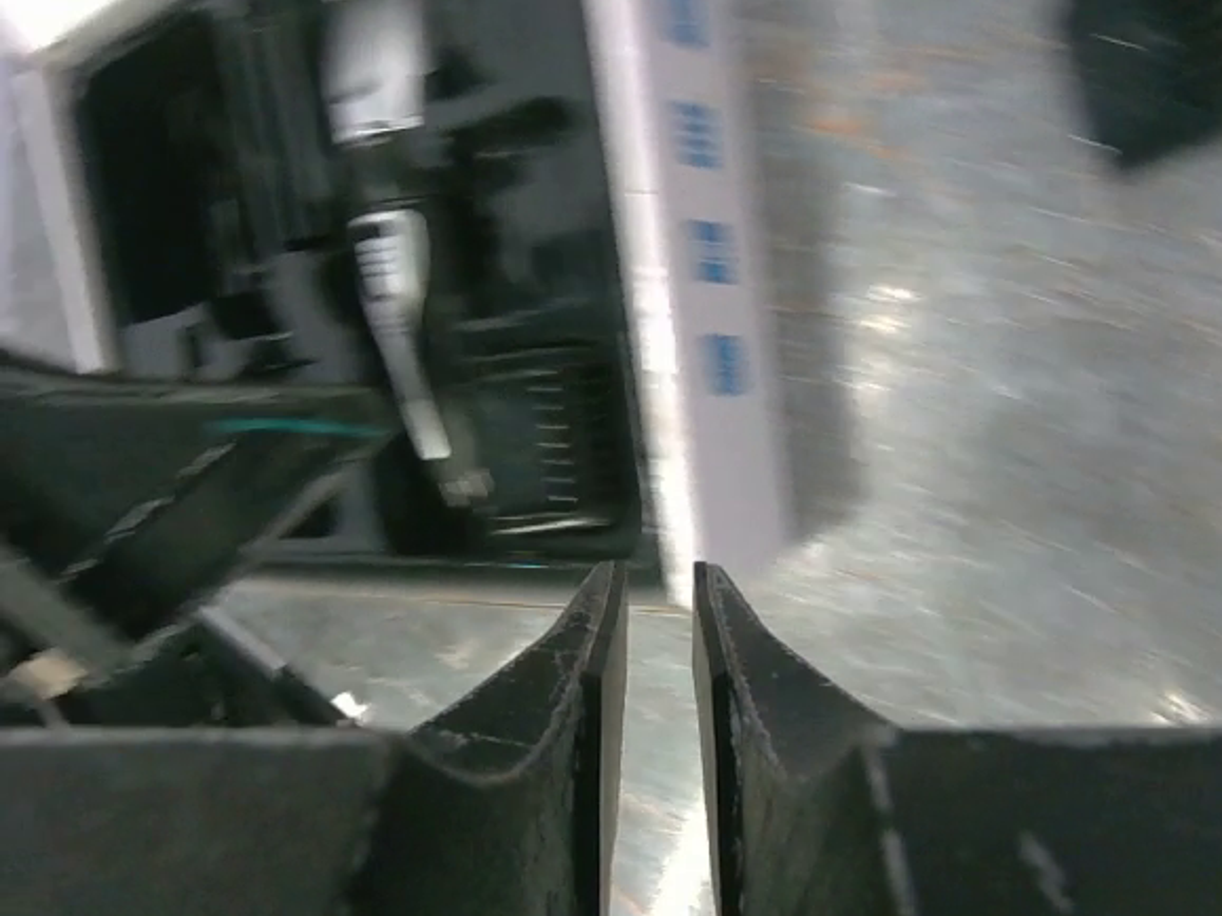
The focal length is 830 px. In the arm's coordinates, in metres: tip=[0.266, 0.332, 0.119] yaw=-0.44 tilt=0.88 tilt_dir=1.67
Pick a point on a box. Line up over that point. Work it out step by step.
Box: pixel (625, 39)
Where the gripper would land: (853, 495)
Gap right in the image ≈ -0.035 m
Gap up in the image ≈ 0.111 m
Image right, in the arm's axes = (cos(yaw), sin(yaw)) = (cos(-0.44), sin(-0.44)) = (0.905, -0.426)
Image up, in the arm's axes = (-sin(yaw), cos(yaw)) = (0.426, 0.905)
Move = gap right × image right + gap up × image up = -0.035 × (0.905, -0.426) + 0.111 × (0.426, 0.905) = (0.016, 0.115) m
Target = tip + move = (0.266, 0.332) + (0.016, 0.115) = (0.282, 0.447) m
Length of the move = √(0.016² + 0.115²) = 0.116 m
Lined up already (within 0.02 m)? 0.116 ≥ 0.02, so no
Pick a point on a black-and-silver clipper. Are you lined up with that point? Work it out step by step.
Black-and-silver clipper: pixel (376, 55)
Where the gripper would land: (853, 495)
Gap right in the image ≈ -0.131 m
Gap up in the image ≈ 0.128 m
Image right, in the arm's axes = (cos(yaw), sin(yaw)) = (cos(-0.44), sin(-0.44)) = (0.905, -0.426)
Image up, in the arm's axes = (-sin(yaw), cos(yaw)) = (0.426, 0.905)
Move = gap right × image right + gap up × image up = -0.131 × (0.905, -0.426) + 0.128 × (0.426, 0.905) = (-0.064, 0.172) m
Target = tip + move = (0.266, 0.332) + (-0.064, 0.172) = (0.202, 0.504) m
Length of the move = √((-0.064)² + 0.172²) = 0.184 m
Lined up (within 0.02 m)? 0.184 ≥ 0.02, so no
